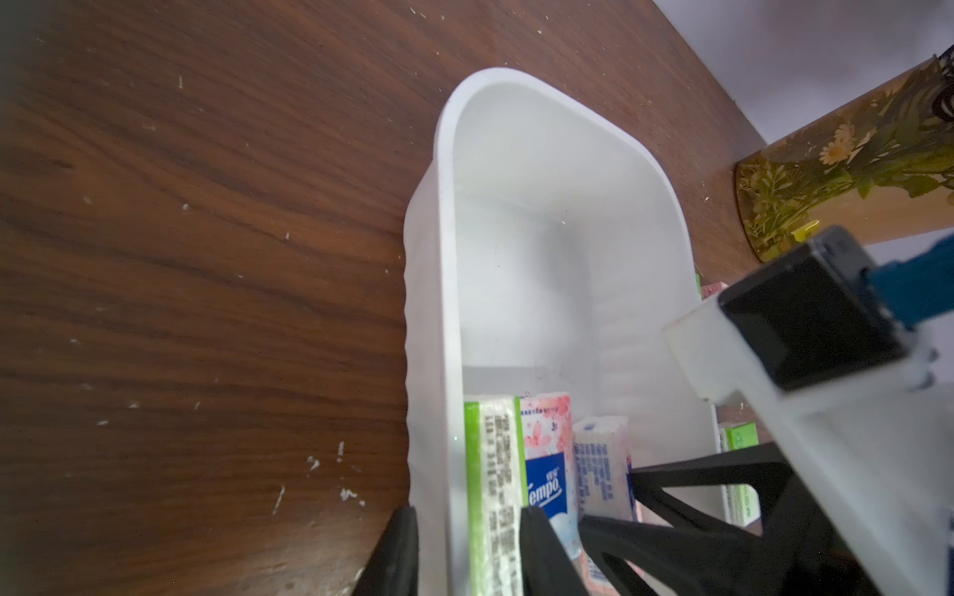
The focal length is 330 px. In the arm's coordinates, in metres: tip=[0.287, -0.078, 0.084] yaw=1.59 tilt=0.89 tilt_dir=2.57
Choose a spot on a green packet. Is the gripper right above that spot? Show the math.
Green packet: pixel (492, 412)
Where the gripper would land: (469, 507)
Offset right in the picture ~ 0.013 m
Offset up in the picture ~ 0.026 m
Picture right, in the arm's axes = (cos(yaw), sin(yaw)) = (cos(1.59), sin(1.59)) = (-0.019, 1.000)
Picture up, in the arm's axes = (-sin(yaw), cos(yaw)) = (-1.000, -0.019)
Move = offset right * picture right + offset up * picture up = 0.013 * (-0.019, 1.000) + 0.026 * (-1.000, -0.019) = (-0.026, 0.013) m
Goal = tip + move = (0.287, -0.078) + (-0.026, 0.013) = (0.261, -0.065) m
Distance to move = sqrt((-0.026)**2 + 0.013**2) = 0.029 m
Lined up (within 0.02 m)? 0.029 >= 0.02, so no
